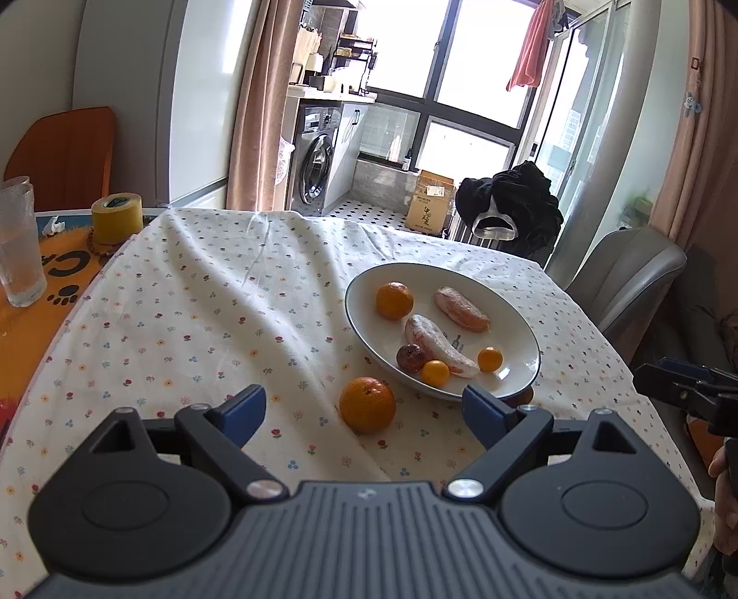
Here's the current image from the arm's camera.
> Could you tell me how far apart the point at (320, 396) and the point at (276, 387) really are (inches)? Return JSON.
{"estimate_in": 1.5}
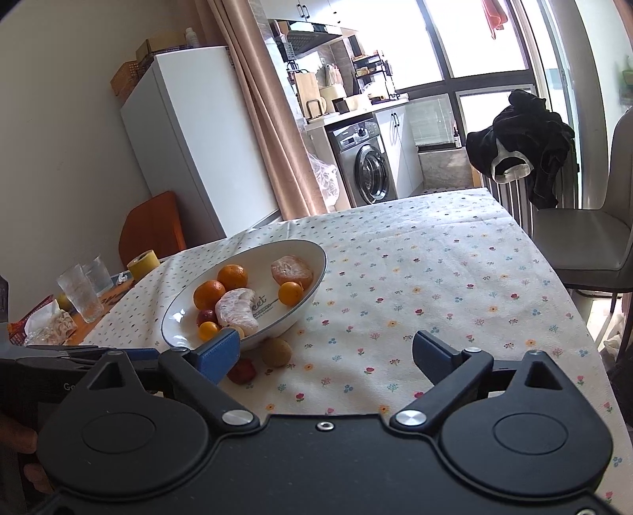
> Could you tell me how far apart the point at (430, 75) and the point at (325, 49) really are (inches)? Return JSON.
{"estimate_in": 42.4}
